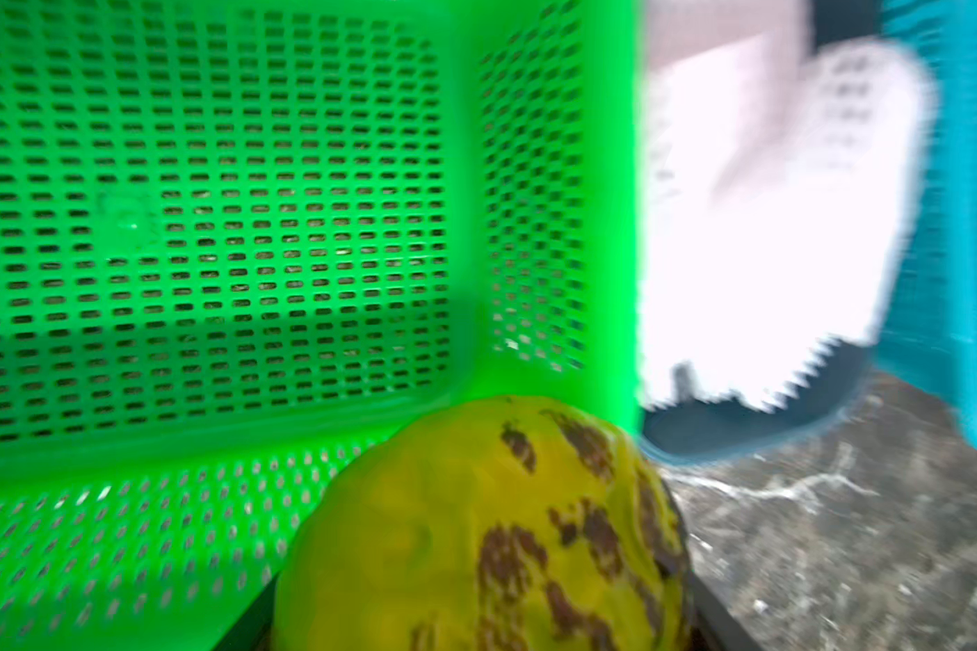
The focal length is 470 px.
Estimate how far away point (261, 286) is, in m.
0.22
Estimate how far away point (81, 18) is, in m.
0.19
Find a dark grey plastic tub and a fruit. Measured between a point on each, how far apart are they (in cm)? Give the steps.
Dark grey plastic tub: at (696, 433), depth: about 23.3 cm
Fruit: at (482, 604), depth: about 5.5 cm
Difference across the image: about 11.0 cm
Depth difference = 23.3 - 5.5 = 17.8 cm
Total distance = sqrt(difference across the image^2 + depth difference^2) = sqrt(11.0^2 + 17.8^2) = 20.9 cm
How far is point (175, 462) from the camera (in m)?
0.21
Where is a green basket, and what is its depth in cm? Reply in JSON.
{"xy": [251, 219], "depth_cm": 21.4}
